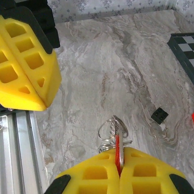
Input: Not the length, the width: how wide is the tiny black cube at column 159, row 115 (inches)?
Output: 1.2 in
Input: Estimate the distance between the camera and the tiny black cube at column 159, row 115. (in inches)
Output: 16.1 in
